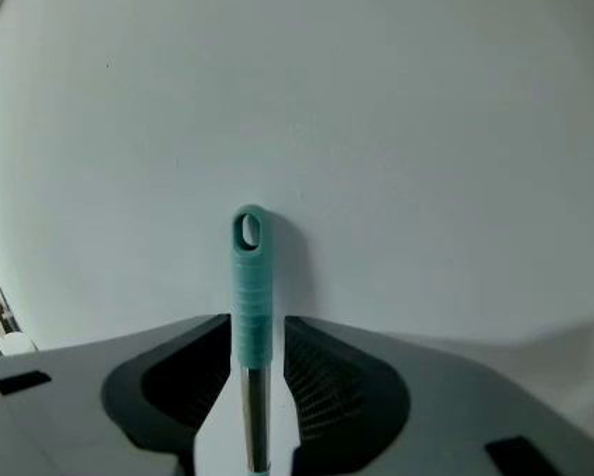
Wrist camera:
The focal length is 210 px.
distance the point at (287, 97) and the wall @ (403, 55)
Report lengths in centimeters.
My estimate is 6.7 cm.
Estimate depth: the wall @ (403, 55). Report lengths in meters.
The camera is 0.082 m from the wall @ (403, 55).
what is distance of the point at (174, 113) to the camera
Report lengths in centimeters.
Around 10.9 cm.
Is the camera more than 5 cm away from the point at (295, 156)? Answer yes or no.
Yes.
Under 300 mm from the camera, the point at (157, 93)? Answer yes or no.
Yes.
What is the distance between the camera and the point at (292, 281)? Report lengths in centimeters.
Approximately 12.4 cm.
